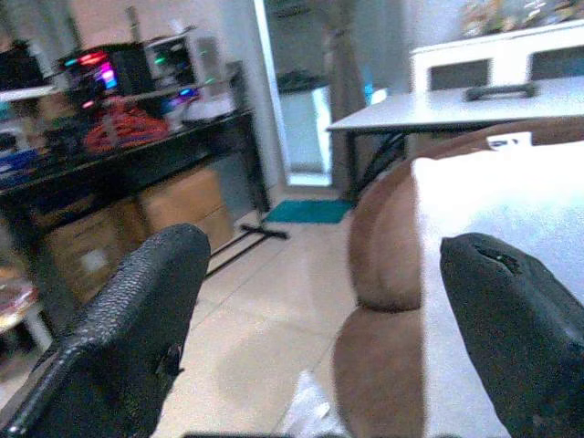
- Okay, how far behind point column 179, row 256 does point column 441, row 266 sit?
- 3.0 centimetres
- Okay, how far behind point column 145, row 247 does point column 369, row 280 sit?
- 73.1 centimetres
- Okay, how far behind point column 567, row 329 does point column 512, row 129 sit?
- 78.7 centimetres
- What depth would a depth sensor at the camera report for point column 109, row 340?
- 6.0 centimetres
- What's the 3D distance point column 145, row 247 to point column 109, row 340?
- 2.5 centimetres
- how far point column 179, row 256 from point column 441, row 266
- 7.5 centimetres
